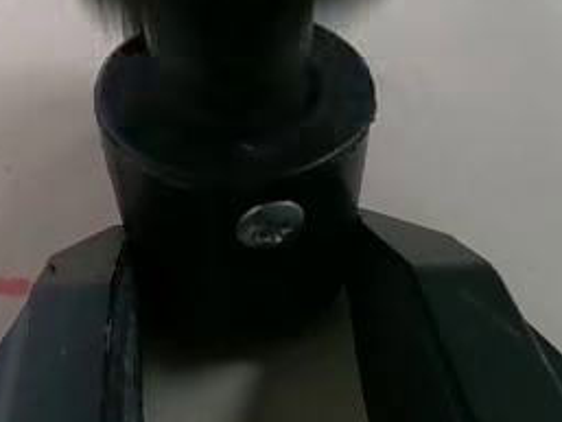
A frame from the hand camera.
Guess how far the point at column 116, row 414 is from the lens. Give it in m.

Roughly 0.066 meters from the viewpoint.

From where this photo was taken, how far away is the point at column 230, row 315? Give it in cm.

The depth is 8.9 centimeters.

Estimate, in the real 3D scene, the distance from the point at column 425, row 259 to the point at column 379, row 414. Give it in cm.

My estimate is 1.6 centimeters.

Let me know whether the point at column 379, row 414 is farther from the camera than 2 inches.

yes

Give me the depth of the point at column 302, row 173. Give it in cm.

Maybe 7.8 centimeters.

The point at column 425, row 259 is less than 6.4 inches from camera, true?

yes

